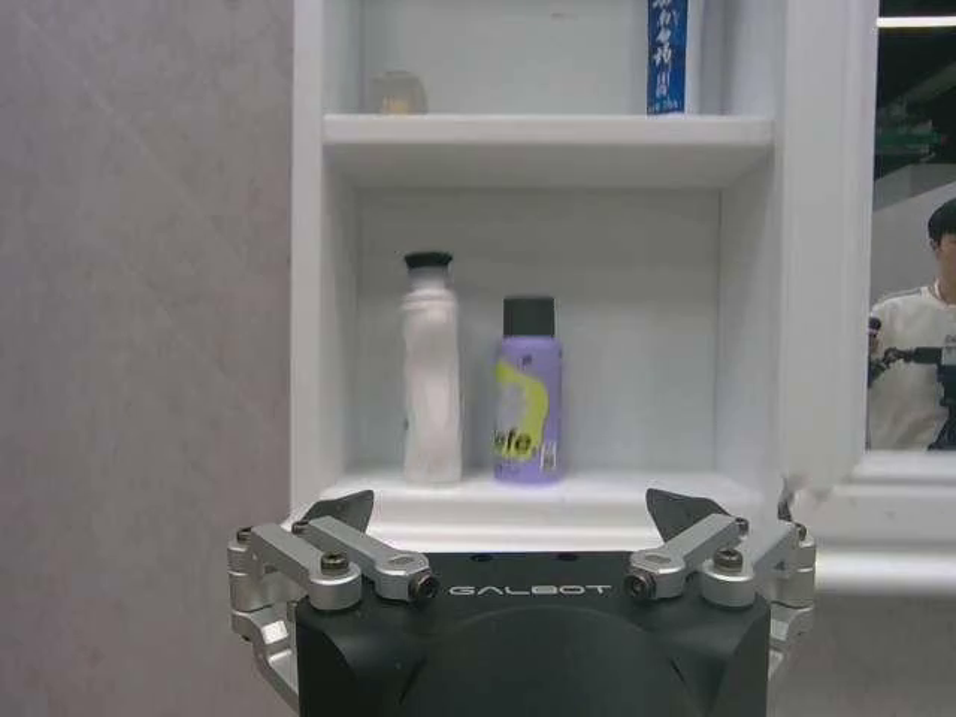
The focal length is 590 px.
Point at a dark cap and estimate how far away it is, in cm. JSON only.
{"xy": [529, 317], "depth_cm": 37.2}
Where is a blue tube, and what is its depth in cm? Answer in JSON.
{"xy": [666, 54], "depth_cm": 39.0}
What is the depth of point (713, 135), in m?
0.331
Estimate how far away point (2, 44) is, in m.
0.445
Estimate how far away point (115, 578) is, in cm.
45.3
